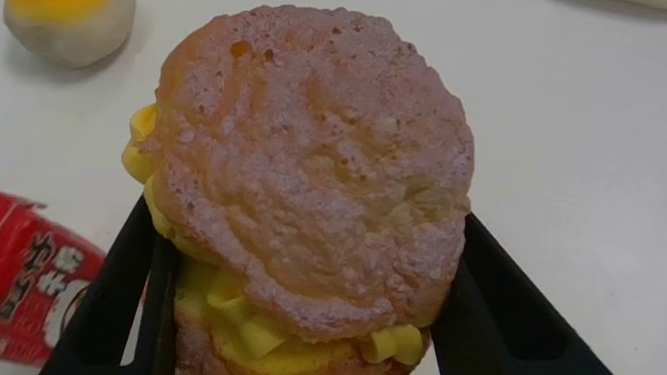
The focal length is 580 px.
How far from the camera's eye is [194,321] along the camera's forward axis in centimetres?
10.5

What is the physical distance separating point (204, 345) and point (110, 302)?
0.020 m

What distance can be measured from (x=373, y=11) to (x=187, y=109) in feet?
0.684

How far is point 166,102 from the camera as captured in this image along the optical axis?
103 mm

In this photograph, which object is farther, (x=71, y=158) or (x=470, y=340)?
(x=71, y=158)

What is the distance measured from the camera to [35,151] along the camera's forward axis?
0.272 metres

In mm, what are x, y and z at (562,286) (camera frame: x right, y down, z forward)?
(89, 39, 241)

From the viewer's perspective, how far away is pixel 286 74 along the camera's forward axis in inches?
4.12

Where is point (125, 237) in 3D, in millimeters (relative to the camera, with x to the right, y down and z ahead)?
(-41, 10, 108)

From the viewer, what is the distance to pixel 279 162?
9.8 centimetres

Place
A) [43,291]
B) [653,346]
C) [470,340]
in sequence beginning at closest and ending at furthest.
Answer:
1. [470,340]
2. [43,291]
3. [653,346]

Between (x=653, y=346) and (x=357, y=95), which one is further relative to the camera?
(x=653, y=346)

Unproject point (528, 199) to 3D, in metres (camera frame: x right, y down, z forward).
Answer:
(0.079, 0.005, 0.254)

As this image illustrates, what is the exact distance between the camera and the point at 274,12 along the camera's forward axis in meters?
0.111

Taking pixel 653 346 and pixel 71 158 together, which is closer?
pixel 653 346

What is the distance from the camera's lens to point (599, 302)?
23.8 cm

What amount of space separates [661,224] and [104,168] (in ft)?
0.793

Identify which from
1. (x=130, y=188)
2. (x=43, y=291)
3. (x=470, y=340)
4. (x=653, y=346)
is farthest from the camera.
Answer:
(x=130, y=188)

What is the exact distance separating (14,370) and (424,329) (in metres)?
0.205

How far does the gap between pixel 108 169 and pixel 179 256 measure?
0.577ft

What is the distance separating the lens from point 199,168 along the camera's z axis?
0.319ft

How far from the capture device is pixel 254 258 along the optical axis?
0.095m
